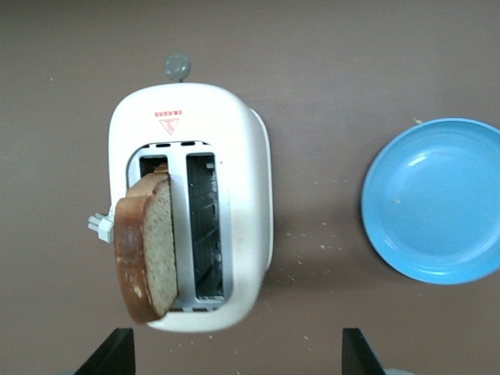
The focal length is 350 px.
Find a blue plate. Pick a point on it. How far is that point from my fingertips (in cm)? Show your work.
Where the fingertips would meet: at (239, 335), depth ≈ 16.4 cm
Blue plate: at (450, 194), depth ≈ 43.1 cm
Forward = object depth − fingertip depth = 43.1 − 16.4 = 26.7 cm
Right of the fingertips ≈ 24.2 cm
Down from the fingertips ≈ -7.2 cm
Distance = √(forward² + right² + down²) = √(26.7² + 24.2² + (-7.2)²) = 36.7 cm
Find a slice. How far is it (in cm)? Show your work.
Pixel: (144, 228)
Opposite edges: (139, 180), (150, 320)
Size in pixels = √((150 − 139)² + (320 − 180)²) = 140 px
Real size ≈ 10.4 cm
Distance from the camera = focal length × real size ÷ size in pixels = 350 × 10.4 ÷ 140 = 26.0 cm
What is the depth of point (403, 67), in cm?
42.4
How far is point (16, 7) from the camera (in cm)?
45.6
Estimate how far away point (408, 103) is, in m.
0.429
